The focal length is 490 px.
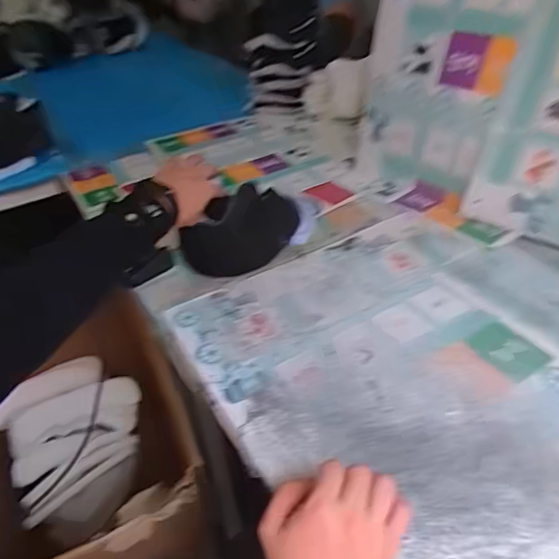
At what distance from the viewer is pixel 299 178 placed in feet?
3.522

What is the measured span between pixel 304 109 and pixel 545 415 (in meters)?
1.039

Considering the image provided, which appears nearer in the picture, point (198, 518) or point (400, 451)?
point (400, 451)

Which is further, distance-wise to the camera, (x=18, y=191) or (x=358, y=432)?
(x=18, y=191)

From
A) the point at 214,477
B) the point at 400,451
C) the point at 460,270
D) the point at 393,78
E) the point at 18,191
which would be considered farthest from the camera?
the point at 18,191

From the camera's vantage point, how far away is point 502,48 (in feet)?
2.538

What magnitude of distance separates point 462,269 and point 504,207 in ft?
0.475

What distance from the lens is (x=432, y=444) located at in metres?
0.519

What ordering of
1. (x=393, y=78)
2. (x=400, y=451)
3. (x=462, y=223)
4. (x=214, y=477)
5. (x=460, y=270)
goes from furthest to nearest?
(x=214, y=477), (x=393, y=78), (x=462, y=223), (x=460, y=270), (x=400, y=451)

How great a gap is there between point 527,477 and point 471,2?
0.792m

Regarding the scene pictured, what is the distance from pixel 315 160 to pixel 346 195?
6.49 inches

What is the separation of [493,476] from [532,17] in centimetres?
67.3

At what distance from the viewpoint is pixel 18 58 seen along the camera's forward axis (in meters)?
2.066

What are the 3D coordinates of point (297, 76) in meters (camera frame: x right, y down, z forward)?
(0.049, -0.557, 1.339)

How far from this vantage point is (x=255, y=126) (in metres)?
1.323

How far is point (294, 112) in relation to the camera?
1.362 metres

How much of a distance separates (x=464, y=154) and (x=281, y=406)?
1.859ft

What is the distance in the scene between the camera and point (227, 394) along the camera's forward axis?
0.592m

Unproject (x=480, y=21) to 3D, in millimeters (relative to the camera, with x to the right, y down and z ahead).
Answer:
(368, -472, 893)

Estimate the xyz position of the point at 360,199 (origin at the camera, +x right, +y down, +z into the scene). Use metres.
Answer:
(0.162, -0.160, 0.977)

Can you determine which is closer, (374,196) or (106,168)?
(374,196)

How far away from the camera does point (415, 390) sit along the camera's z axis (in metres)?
0.576

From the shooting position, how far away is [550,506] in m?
0.457
